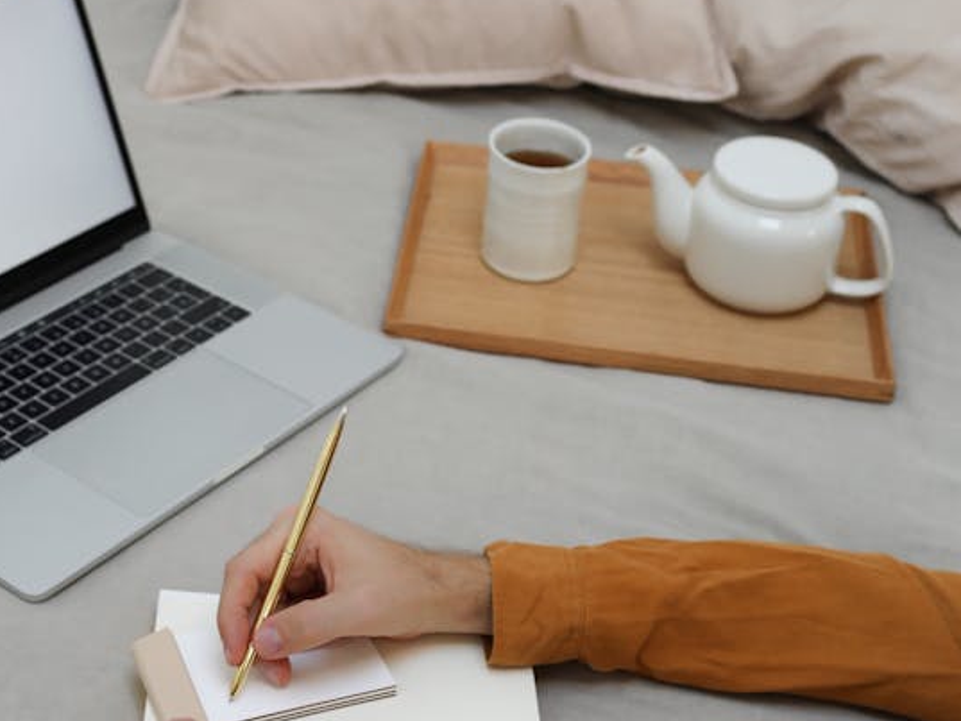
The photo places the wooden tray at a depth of 6 ft.
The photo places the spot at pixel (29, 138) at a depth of 6 ft.
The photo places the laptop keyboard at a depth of 6 ft.
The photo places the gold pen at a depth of 5 ft.
